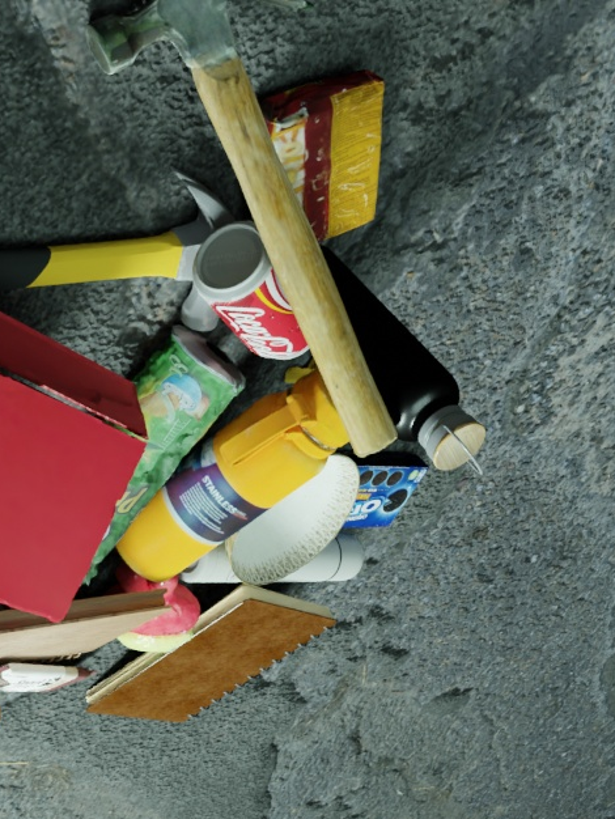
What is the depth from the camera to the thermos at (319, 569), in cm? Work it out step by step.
Opposite edges: (182, 574), (365, 556)
True size parallel to the image plane ≈ 17.8 cm
Size in pixels = √((365 − 182)² + (574 − 556)²) = 184 px
Focal length ≈ 1200 px
Depth = focal length × true size ÷ size in pixels = 1200 × 17.8 ÷ 184 = 116.1 cm
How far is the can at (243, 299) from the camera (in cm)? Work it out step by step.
Opposite edges: (220, 227), (279, 360)
True size parallel to the image plane ≈ 10.3 cm
Size in pixels = √((279 − 220)² + (360 − 227)²) = 145 px
Depth = focal length × true size ÷ size in pixels = 1200 × 10.3 ÷ 145 = 85.2 cm
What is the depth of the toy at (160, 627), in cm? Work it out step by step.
Opposite edges: (127, 567), (127, 649)
True size parallel to the image plane ≈ 7.5 cm
Size in pixels = 649 − 567 = 82 px
Depth = focal length × true size ÷ size in pixels = 1200 × 7.5 ÷ 82 = 109.8 cm
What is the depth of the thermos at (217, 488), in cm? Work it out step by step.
Opposite edges: (125, 561), (332, 402)
True size parallel to the image plane ≈ 21.0 cm
Size in pixels = √((332 − 125)² + (561 − 402)²) = 261 px
Depth = focal length × true size ÷ size in pixels = 1200 × 21.0 ÷ 261 = 96.6 cm
